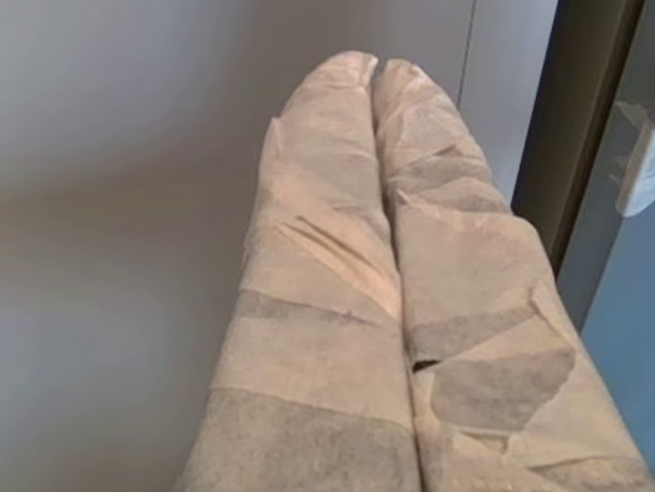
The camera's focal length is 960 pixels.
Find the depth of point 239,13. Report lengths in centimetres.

53.8 cm

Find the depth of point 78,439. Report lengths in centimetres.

80.5 cm

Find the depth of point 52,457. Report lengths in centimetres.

80.8 cm

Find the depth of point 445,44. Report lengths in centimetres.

63.0 cm

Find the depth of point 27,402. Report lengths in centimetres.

73.5 cm

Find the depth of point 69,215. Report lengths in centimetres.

60.3 cm

